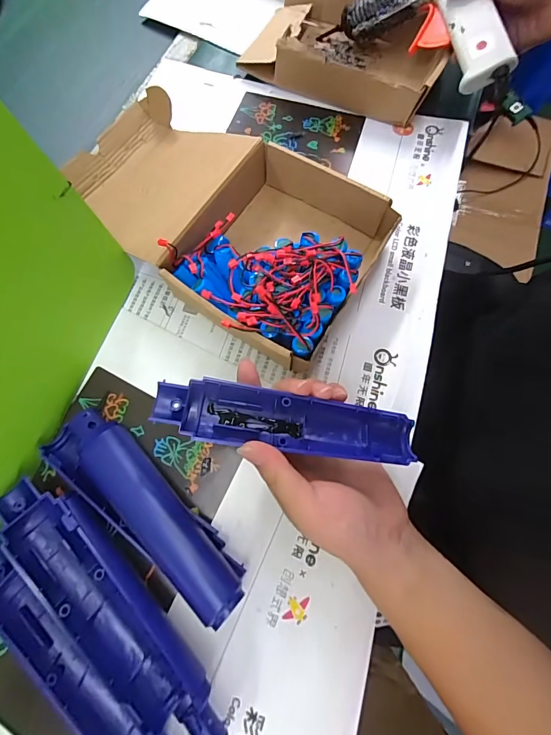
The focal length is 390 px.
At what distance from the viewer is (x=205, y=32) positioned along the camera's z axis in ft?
1.387

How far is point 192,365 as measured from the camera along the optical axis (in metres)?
0.341

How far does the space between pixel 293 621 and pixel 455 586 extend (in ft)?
0.356

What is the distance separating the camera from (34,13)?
43.0cm

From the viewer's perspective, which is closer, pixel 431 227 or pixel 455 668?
pixel 455 668

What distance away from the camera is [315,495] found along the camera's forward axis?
25.6cm

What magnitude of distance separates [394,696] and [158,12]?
32.80 inches

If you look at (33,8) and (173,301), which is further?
(33,8)

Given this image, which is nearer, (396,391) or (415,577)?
(415,577)

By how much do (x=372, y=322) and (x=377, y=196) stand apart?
0.357ft

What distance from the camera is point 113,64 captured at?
16.95 inches

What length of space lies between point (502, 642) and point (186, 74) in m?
0.581

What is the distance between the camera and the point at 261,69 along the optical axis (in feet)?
1.291

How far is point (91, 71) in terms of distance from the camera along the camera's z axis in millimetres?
432

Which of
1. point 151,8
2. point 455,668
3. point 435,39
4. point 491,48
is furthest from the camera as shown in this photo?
point 151,8

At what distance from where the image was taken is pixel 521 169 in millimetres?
833

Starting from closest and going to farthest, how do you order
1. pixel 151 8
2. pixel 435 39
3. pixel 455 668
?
pixel 455 668, pixel 435 39, pixel 151 8

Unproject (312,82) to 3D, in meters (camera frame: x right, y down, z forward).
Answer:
(0.041, -0.316, 0.380)

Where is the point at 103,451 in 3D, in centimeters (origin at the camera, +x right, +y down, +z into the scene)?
(-12.8, 5.6, 29.6)

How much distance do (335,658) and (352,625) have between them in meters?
0.022

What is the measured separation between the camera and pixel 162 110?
0.368 m

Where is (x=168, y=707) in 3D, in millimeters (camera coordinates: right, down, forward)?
(-67, 197, 277)

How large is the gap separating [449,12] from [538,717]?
0.538 m
